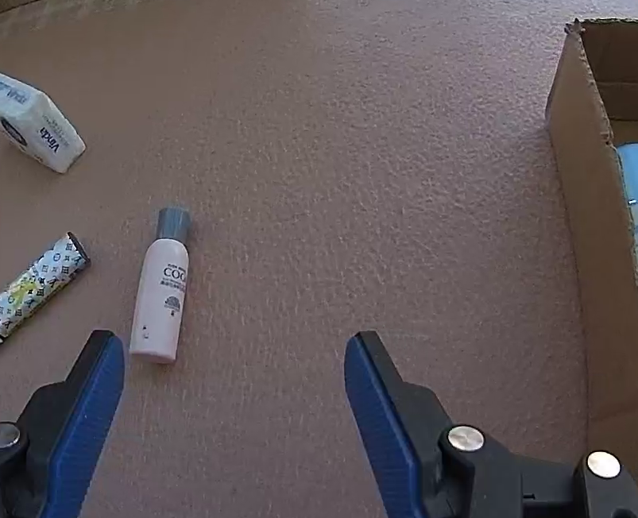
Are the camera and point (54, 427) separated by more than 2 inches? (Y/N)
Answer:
Y
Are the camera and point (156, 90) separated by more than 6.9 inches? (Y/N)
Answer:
Y
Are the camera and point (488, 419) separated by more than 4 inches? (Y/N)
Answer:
Y
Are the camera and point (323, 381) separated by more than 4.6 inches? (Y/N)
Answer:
Y
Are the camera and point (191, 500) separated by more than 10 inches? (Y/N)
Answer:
N
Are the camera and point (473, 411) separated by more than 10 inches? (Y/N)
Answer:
N
